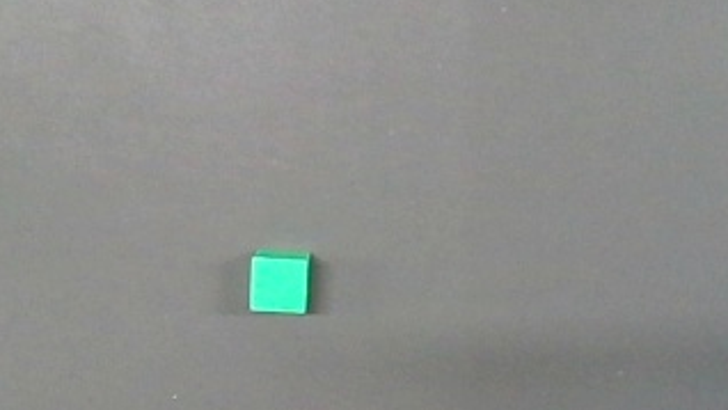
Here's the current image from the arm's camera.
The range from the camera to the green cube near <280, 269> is 22.7 inches.
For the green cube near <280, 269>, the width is 1.5 inches.
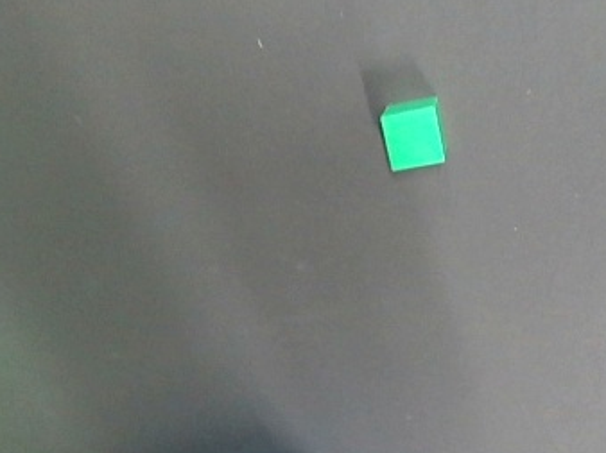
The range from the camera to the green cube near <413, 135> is 17.6 inches.
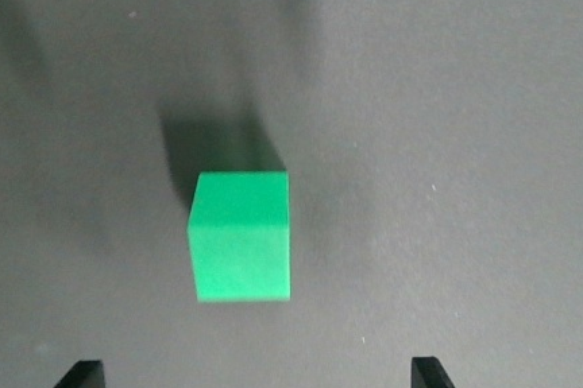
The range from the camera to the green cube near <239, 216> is 7.1 inches.
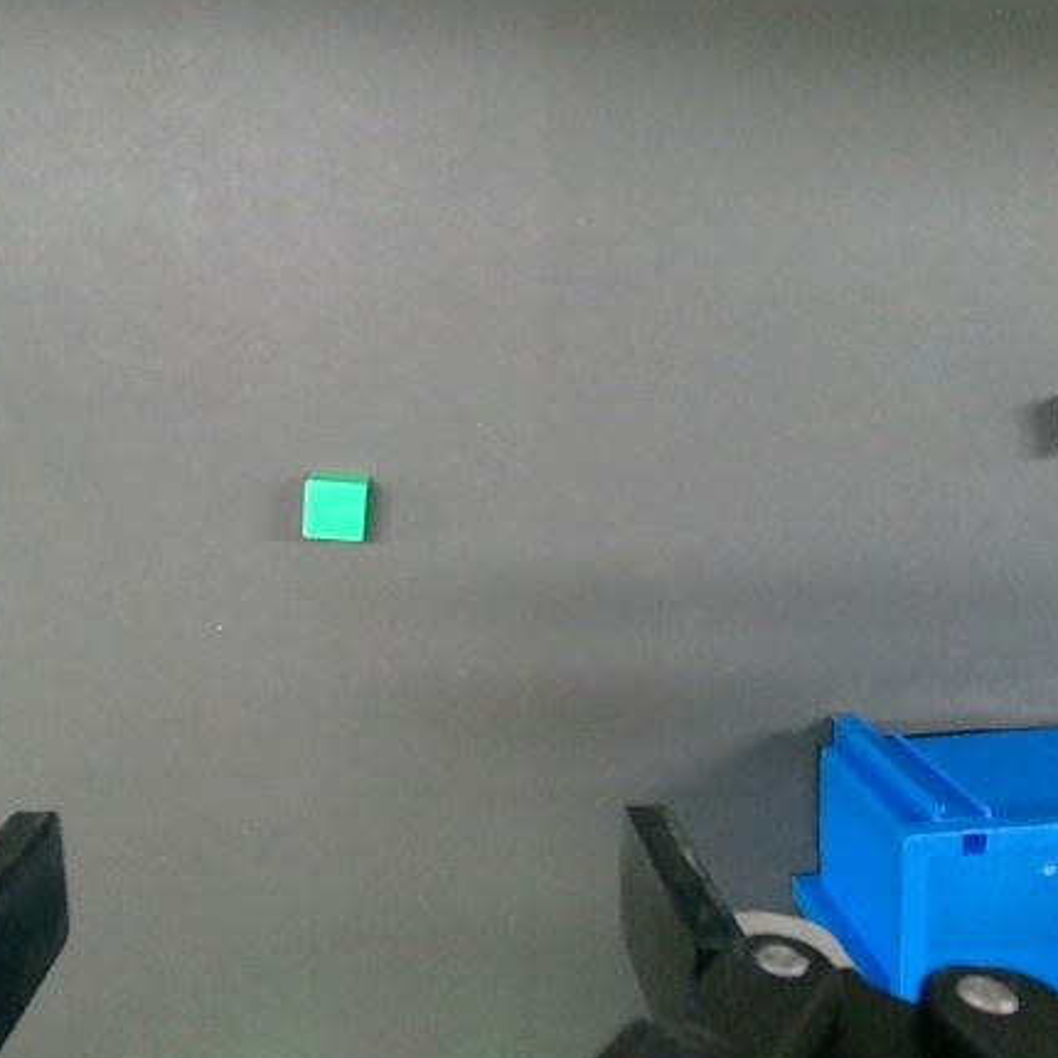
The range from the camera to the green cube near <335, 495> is 22.8 inches.
